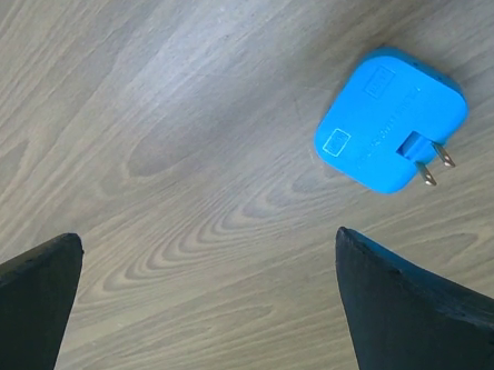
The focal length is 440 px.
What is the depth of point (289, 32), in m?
0.22
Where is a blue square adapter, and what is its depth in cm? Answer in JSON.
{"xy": [386, 135], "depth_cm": 21.4}
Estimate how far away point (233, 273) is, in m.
0.33
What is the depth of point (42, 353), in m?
0.12
